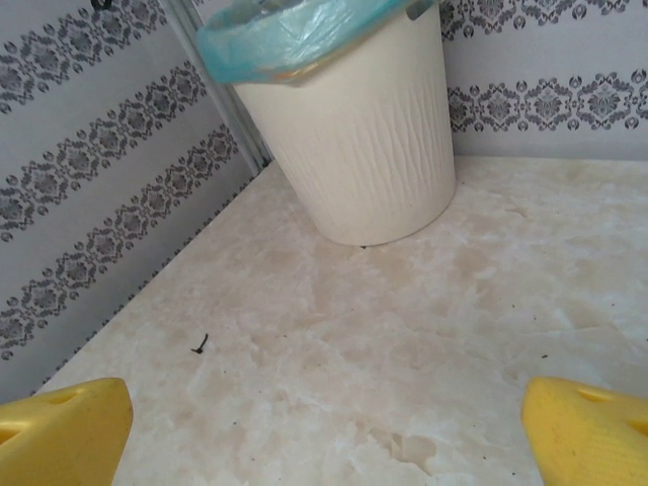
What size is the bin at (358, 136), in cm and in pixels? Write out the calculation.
Physical size ≈ 20.8 cm
Edges: (286, 176), (447, 102)
Size in pixels = √((447 - 286)² + (176 - 102)²) = 177 px
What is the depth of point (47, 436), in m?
0.067
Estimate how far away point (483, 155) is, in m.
0.600
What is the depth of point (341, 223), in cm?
51.9
